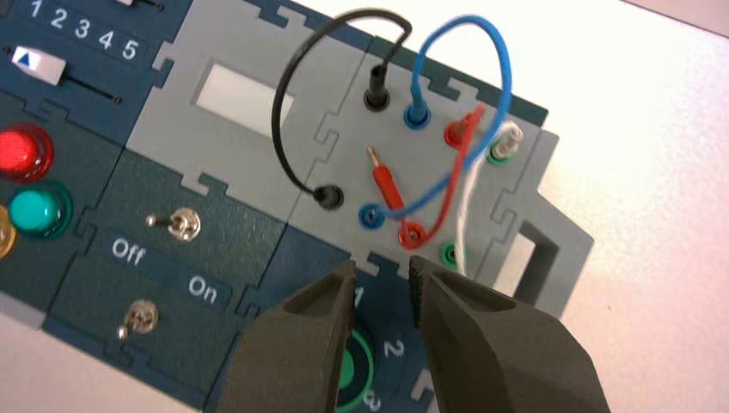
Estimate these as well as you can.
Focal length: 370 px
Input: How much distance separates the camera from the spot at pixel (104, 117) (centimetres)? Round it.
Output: 20 cm
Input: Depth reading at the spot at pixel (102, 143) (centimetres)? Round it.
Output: 20 cm
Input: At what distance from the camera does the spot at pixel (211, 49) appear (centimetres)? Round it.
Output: 20 cm
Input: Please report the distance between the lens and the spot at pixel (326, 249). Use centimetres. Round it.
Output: 19 cm
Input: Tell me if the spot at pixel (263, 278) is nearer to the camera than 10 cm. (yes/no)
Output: no
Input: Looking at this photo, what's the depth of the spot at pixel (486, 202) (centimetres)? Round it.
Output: 19 cm
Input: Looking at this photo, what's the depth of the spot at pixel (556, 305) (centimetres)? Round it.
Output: 18 cm
